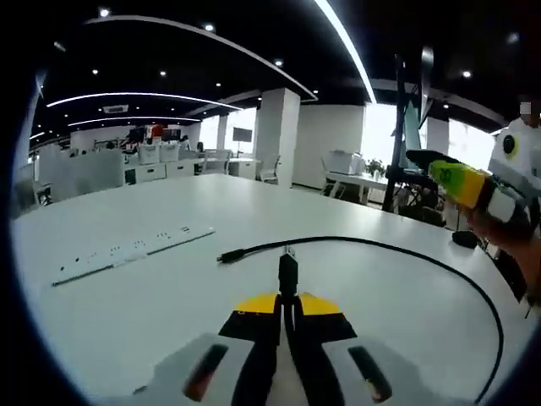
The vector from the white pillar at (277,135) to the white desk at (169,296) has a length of 413.0 cm.
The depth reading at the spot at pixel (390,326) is 11.6 cm.
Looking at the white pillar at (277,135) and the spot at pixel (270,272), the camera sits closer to the spot at pixel (270,272).
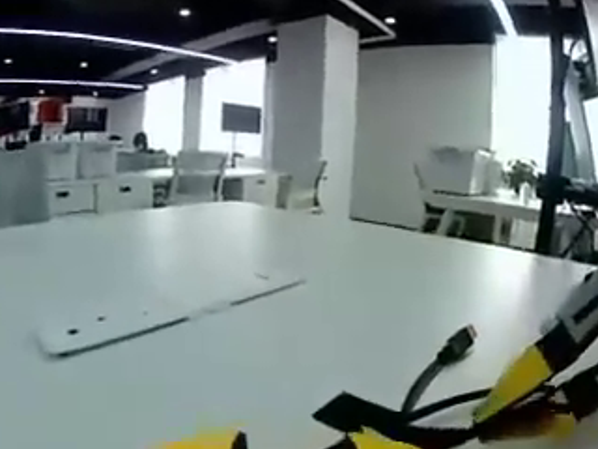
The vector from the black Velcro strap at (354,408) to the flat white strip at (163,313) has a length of 19.4 cm.
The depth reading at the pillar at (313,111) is 425.3 cm.
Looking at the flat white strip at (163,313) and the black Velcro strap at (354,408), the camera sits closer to the black Velcro strap.
